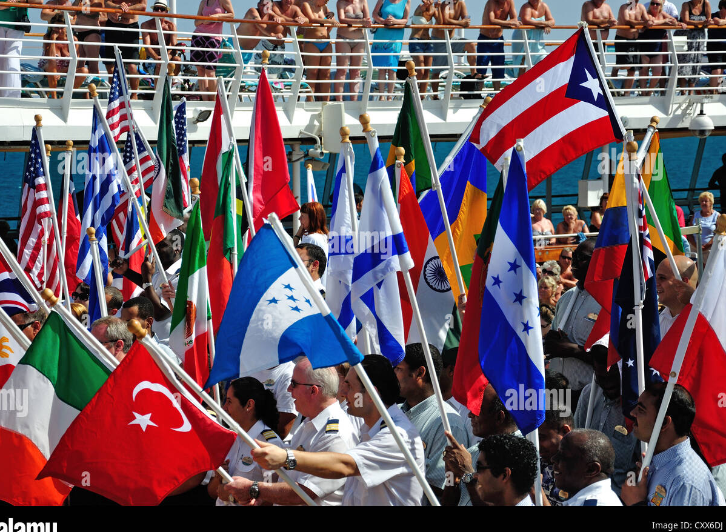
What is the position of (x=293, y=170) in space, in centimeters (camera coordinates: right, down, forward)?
(-104, -142, 1583)

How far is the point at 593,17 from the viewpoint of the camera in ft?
52.3

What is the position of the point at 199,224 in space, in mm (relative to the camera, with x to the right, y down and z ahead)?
(-1094, -277, 7092)

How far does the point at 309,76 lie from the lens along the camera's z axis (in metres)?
17.0

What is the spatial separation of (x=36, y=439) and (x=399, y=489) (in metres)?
1.92

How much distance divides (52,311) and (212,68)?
10379 mm

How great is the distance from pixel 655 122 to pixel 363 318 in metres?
3.01

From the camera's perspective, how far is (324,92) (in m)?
16.3

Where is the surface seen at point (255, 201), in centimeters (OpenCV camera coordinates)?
(-80, -48, 794)

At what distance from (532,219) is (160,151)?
19.4 ft

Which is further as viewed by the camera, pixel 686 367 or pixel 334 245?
pixel 334 245

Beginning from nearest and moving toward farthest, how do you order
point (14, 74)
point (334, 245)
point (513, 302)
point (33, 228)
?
point (513, 302)
point (334, 245)
point (33, 228)
point (14, 74)

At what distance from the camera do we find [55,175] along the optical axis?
19.8 metres

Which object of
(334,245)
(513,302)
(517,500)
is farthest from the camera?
(334,245)

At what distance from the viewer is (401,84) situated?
17.1 m

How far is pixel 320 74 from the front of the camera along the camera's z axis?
16.5 m

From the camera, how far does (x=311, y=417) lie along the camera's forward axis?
5315 mm

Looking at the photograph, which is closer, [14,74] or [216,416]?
[216,416]

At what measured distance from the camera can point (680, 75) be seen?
17786 mm

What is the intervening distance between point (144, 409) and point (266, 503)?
74 cm

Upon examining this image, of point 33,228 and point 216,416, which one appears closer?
point 216,416

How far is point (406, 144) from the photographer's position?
768cm
